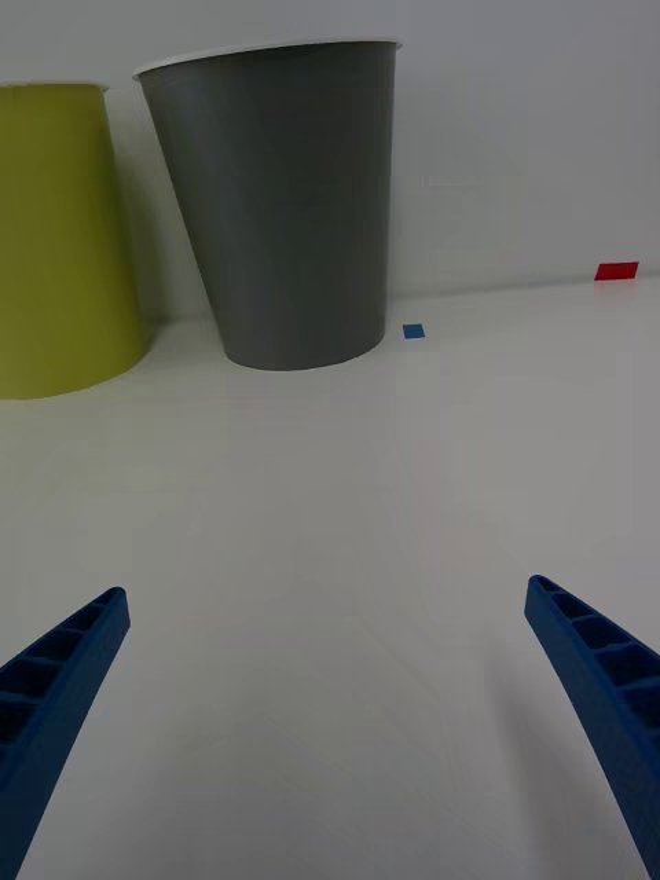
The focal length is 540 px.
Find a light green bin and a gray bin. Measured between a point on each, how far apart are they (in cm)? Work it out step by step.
Light green bin: at (57, 242), depth ≈ 41.7 cm
Gray bin: at (289, 208), depth ≈ 39.0 cm
Difference in the image plane ≈ 18.4 cm
Depth difference = 41.7 - 39.0 = 2.7 cm
Straight-line distance = √(difference in the image plane² + depth difference²) = √(18.4² + 2.7²) = 18.6 cm
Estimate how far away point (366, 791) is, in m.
0.17
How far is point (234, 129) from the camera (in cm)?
35.8
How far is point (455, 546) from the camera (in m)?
0.26
